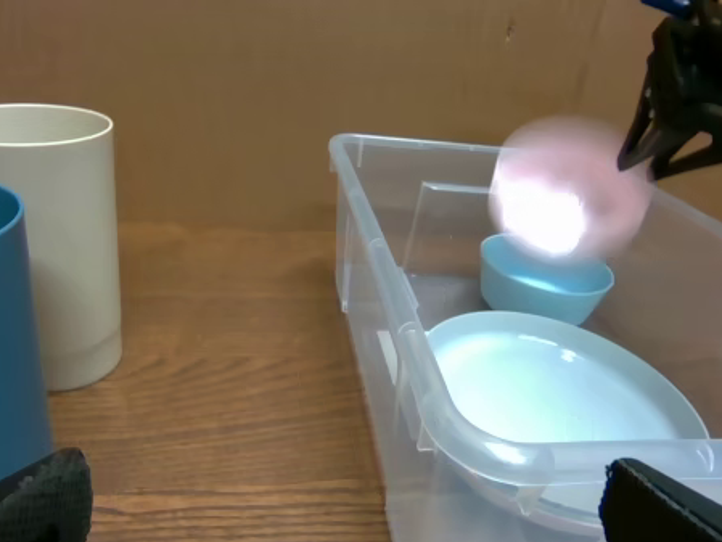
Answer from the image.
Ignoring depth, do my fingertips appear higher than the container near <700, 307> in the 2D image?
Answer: No.
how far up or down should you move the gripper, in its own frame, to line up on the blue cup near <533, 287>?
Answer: For the arm to point straight at the blue cup near <533, 287>, its up/down shift in the gripper frame is 10.8 centimeters down.
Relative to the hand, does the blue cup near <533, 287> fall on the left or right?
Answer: right
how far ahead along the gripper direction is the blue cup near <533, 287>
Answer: The blue cup near <533, 287>: 30.6 centimeters.
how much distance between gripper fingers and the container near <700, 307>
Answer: Distance is 39.4 centimeters.
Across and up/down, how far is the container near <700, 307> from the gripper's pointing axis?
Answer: It's 26.2 centimeters to the right and 11.0 centimeters down.
